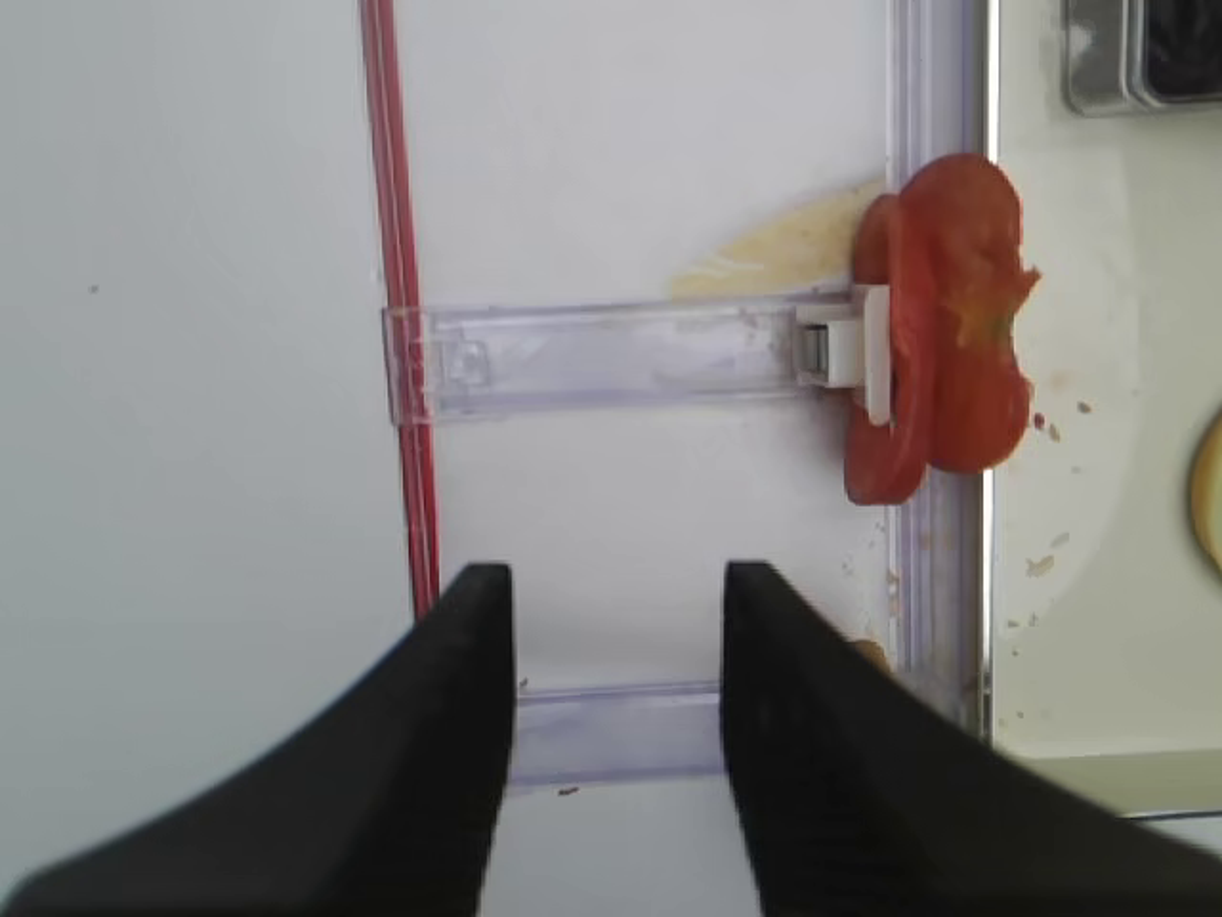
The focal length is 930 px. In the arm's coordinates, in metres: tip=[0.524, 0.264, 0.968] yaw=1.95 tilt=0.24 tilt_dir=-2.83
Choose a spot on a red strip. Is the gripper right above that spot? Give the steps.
Red strip: pixel (384, 86)
Spot straight below the gripper: (600, 417)
Error right in the image ≈ -0.068 m
Error up in the image ≈ 0.106 m
Image right, in the arm's axes = (cos(yaw), sin(yaw)) = (cos(1.95), sin(1.95)) = (-0.370, 0.929)
Image up, in the arm's axes = (-sin(yaw), cos(yaw)) = (-0.929, -0.370)
Move = error right × image right + error up × image up = -0.068 × (-0.370, 0.929) + 0.106 × (-0.929, -0.370) = (-0.073, -0.102) m
New position = tip + move = (0.524, 0.264) + (-0.073, -0.102) = (0.451, 0.162) m
Length of the move = √((-0.073)² + (-0.102)²) = 0.125 m
Lined up (within 0.02 m)? 0.125 ≥ 0.02, so no
